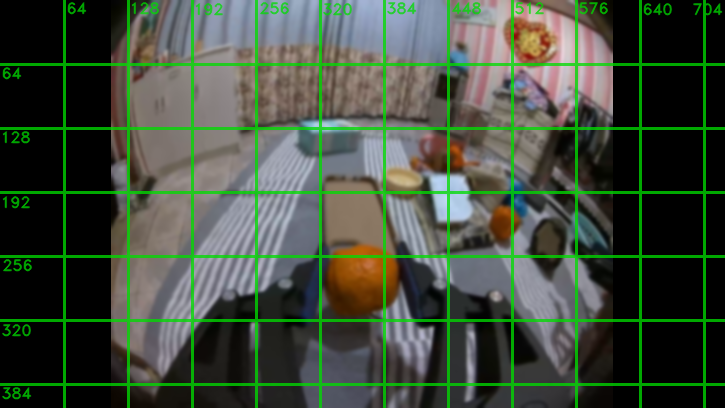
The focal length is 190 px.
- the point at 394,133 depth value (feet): 7
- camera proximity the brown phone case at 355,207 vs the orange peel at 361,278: orange peel
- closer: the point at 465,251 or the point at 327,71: point at 465,251
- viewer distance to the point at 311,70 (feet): 6
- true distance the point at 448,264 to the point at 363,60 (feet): 8
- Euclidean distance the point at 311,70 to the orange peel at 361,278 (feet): 8
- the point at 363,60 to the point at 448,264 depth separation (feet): 6
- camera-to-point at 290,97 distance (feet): 6
